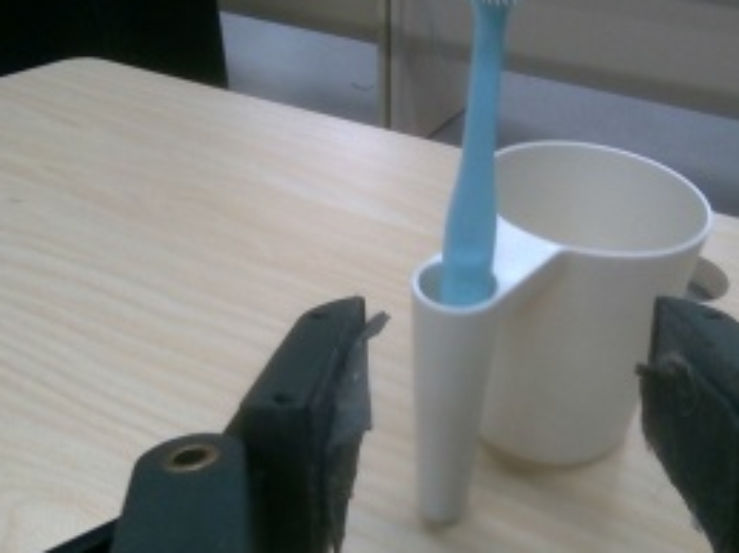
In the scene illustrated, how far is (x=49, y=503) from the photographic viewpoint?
0.220 meters

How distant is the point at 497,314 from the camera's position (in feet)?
0.485

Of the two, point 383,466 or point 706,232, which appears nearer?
point 706,232

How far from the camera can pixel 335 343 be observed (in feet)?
0.279

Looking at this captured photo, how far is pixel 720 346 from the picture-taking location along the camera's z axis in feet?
0.251

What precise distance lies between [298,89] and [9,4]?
42.31 inches

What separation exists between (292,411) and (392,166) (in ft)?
1.187

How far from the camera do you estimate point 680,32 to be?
122.4cm

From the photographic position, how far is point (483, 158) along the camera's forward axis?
136mm

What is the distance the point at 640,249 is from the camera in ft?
0.703

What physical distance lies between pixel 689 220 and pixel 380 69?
5.011ft

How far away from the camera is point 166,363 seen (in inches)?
10.75

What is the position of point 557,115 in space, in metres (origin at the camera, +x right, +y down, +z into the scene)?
(0.639, -0.545, 2.051)

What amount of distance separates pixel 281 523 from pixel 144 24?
1.446m

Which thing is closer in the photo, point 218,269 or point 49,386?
point 49,386

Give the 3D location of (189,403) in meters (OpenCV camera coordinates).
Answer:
(-0.070, 0.050, 0.254)

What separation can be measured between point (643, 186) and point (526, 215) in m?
0.042

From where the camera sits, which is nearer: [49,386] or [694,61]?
[49,386]

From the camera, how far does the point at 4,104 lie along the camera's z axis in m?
0.503

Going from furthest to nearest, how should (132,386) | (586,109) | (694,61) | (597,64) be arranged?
1. (586,109)
2. (597,64)
3. (694,61)
4. (132,386)

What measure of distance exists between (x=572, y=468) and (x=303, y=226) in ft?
0.670

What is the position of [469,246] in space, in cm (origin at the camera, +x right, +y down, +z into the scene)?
(2.4, -0.7, 14.5)

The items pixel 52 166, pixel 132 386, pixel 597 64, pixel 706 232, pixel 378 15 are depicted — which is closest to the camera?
pixel 706 232
